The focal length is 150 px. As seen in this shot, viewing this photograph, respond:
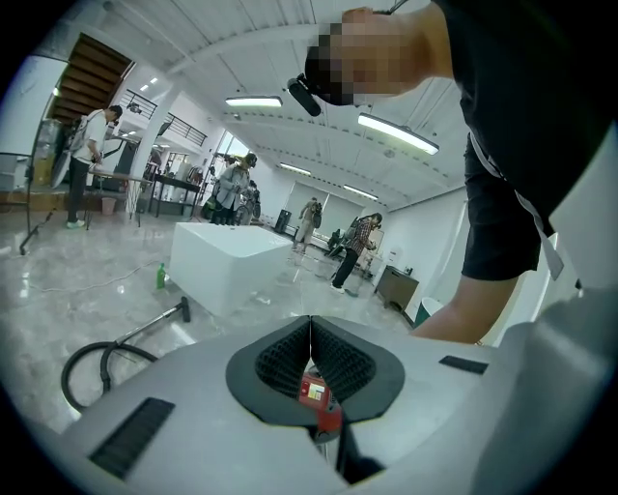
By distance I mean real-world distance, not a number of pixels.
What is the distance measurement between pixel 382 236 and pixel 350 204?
1710 mm

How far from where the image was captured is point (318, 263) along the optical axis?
3868mm

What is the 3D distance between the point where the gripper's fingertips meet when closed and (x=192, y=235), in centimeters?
128.4

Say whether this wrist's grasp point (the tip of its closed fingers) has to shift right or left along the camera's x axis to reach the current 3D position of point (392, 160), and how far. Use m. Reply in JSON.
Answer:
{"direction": "right", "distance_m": 1.533}

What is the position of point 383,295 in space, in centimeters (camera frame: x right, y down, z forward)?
(159.1, 104.2, 285.1)

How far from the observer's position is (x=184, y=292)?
1070mm

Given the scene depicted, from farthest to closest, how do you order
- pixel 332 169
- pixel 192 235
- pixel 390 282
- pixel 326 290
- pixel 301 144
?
pixel 332 169
pixel 301 144
pixel 390 282
pixel 326 290
pixel 192 235

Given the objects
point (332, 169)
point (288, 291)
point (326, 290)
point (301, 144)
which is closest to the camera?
point (288, 291)

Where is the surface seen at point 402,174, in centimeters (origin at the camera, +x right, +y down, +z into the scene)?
(218.8, -170.2, 291.6)

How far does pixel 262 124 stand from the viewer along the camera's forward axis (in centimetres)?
258.6

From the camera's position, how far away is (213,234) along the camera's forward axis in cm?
117.0

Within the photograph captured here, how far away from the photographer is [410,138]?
1.437 metres

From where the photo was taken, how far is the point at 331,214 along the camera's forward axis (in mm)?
4801

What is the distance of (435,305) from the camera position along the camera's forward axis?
4.951 feet

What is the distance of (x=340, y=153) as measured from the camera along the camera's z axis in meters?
3.246

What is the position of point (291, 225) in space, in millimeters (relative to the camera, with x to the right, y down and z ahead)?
(-618, -713, 4932)

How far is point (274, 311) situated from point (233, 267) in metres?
0.715

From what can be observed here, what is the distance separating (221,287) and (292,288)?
3.831ft

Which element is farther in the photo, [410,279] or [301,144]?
[301,144]

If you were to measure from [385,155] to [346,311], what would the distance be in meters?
2.542

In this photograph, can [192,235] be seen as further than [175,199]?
No

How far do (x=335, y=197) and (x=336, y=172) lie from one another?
2.693ft

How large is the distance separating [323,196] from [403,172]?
8.261 feet

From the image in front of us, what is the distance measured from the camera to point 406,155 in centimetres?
219.2

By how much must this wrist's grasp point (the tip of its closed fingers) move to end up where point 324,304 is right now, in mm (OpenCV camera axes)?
(211, 754, 1861)

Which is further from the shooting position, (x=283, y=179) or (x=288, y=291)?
(x=283, y=179)

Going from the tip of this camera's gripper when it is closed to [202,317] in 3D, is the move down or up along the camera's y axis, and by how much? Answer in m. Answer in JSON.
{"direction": "down", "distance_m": 0.505}
